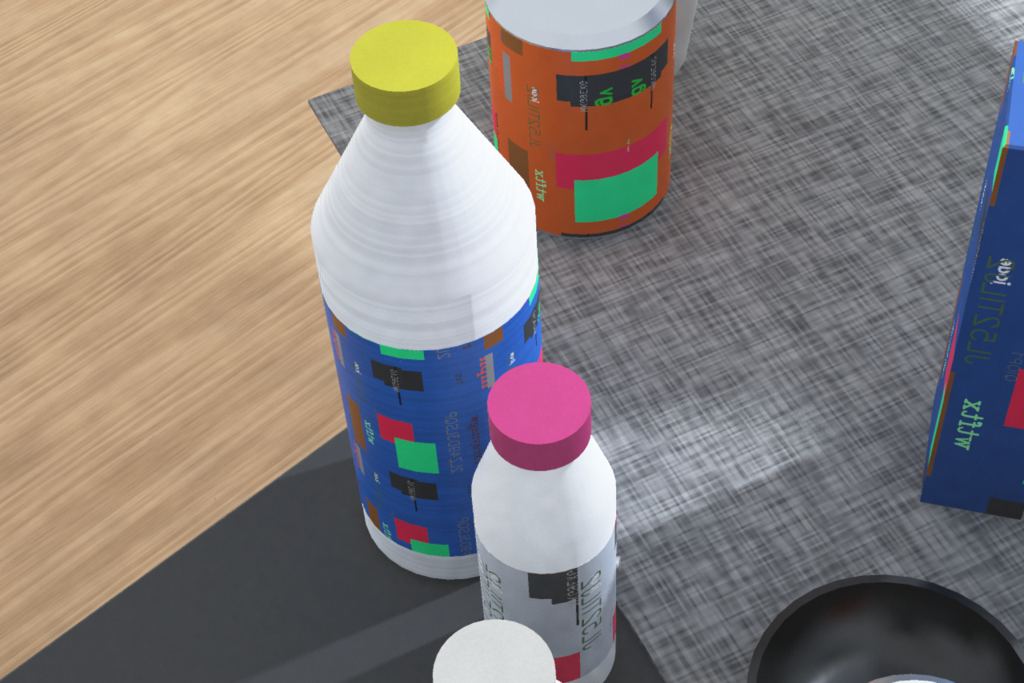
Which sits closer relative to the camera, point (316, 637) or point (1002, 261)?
point (1002, 261)

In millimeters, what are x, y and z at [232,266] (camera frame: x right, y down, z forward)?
(-253, -68, 1600)

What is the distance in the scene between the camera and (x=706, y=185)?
75.5 cm

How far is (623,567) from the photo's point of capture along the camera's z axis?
63.4 centimetres

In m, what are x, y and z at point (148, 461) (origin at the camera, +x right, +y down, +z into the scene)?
(-0.301, 0.099, 1.464)

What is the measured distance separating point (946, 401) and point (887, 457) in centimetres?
6.5

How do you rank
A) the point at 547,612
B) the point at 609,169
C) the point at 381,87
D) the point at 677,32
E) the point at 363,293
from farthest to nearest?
1. the point at 677,32
2. the point at 609,169
3. the point at 547,612
4. the point at 363,293
5. the point at 381,87

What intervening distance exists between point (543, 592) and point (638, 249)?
22.4 cm

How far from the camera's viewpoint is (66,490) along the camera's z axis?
1.45 meters

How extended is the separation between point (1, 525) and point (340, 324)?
96.6cm

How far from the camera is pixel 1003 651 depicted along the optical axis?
1.919 ft

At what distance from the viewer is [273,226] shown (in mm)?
1630

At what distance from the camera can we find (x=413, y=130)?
19.47 inches

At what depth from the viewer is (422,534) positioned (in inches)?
24.16

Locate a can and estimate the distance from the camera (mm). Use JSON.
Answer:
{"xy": [585, 107], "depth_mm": 676}

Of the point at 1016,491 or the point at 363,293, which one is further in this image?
the point at 1016,491

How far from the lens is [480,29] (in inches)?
70.71

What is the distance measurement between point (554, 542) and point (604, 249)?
23.1 centimetres
